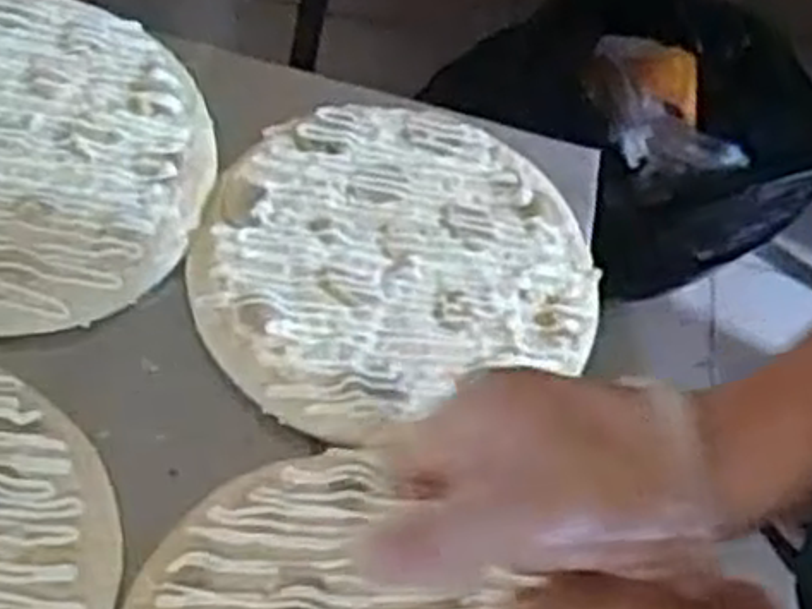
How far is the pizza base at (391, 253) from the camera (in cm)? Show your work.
Edges: (185, 272), (599, 272)
True span ~ 21.1 cm
Span in the image = 599 - 185 = 414 px
Focal length ~ 1230 px
Depth = focal length * true span / span in the image = 1230 * 21.1 / 414 = 62.7 cm
